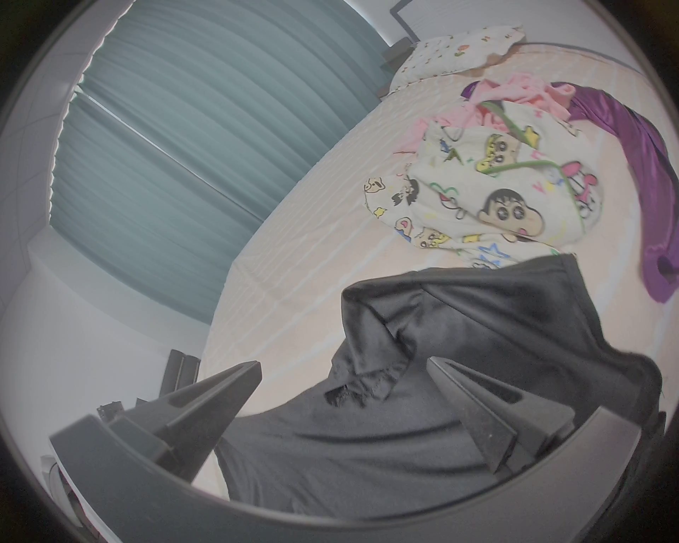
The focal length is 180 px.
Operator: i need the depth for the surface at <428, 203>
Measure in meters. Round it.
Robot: The depth is 0.18 meters.
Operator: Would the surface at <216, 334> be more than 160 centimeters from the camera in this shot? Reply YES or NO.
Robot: NO
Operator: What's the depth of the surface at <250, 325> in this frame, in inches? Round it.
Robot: The depth is 18 inches.
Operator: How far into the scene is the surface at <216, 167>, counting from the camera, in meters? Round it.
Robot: I'd say 1.09 meters.
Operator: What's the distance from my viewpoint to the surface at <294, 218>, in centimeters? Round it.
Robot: 65 centimeters or so.
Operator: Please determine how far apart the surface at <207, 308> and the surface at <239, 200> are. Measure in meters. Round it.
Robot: Straight line: 1.44 meters.
